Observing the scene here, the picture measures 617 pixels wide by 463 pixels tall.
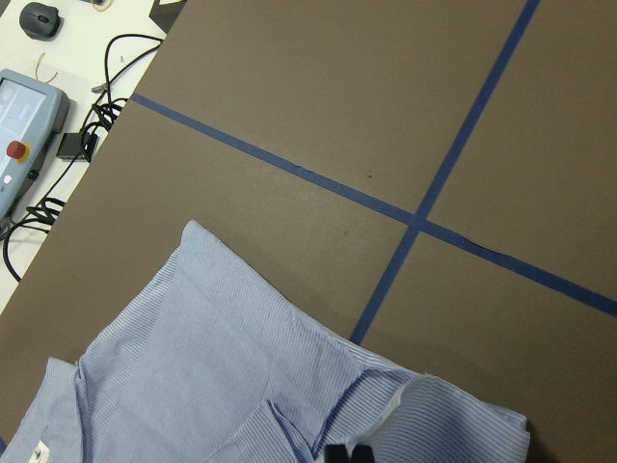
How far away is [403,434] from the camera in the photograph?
0.769 feet

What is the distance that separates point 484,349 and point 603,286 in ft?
0.288

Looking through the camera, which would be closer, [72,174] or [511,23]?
[511,23]

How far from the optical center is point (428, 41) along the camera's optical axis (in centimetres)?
40.8

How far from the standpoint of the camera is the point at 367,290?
36.1 centimetres

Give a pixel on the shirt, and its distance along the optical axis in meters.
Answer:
(242, 387), 0.374 meters

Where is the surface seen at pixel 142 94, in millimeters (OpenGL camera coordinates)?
(-207, 168, -551)

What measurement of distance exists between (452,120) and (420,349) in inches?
7.52

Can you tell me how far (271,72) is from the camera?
47.5cm

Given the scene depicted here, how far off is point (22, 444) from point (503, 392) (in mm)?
468

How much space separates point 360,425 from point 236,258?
0.178 metres

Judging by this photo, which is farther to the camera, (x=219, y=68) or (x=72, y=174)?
(x=72, y=174)

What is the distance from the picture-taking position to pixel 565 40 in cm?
35.8

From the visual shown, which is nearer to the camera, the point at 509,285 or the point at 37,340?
the point at 509,285

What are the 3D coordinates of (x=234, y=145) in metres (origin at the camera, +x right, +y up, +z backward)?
(-0.078, 0.089, -0.466)

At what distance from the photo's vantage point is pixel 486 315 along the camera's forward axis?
320 millimetres

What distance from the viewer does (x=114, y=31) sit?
31.58 inches

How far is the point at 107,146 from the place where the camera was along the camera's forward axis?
547mm
